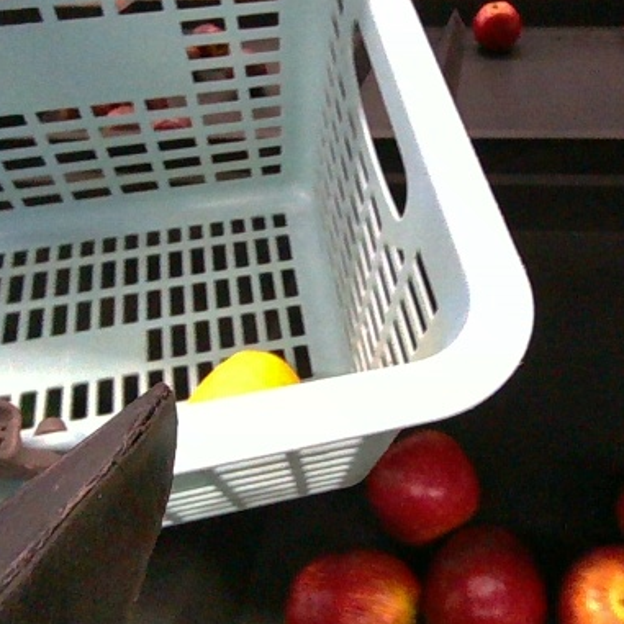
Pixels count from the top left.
Measured only along the gripper's pointing direction, how far away from the fingertips is the lemon located at (246,370)?
(A) 0.092m
(B) 0.337m
(C) 0.176m
(D) 0.048m
-> C
Compute the lateral displacement of the lemon located at (246,370) from the center of the fingertips.
(A) right by 0.079m
(B) left by 0.079m
-> B
